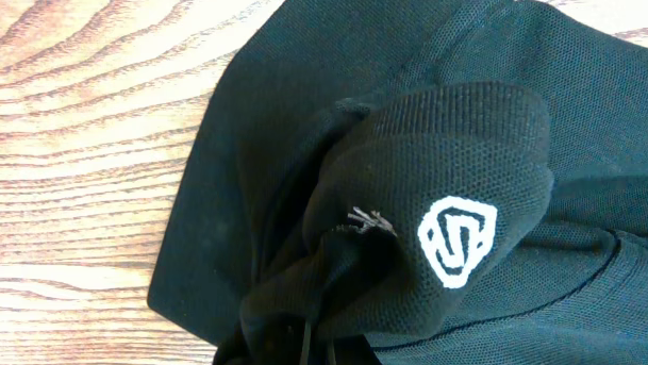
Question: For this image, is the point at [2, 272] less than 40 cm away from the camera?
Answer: yes

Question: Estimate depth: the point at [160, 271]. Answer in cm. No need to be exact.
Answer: About 16 cm from the camera.

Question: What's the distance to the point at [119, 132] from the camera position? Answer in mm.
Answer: That's 152 mm.

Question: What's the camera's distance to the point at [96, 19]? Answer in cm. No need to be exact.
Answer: 15 cm.

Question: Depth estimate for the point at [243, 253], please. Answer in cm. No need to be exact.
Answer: Roughly 16 cm.

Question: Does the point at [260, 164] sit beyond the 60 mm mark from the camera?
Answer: yes

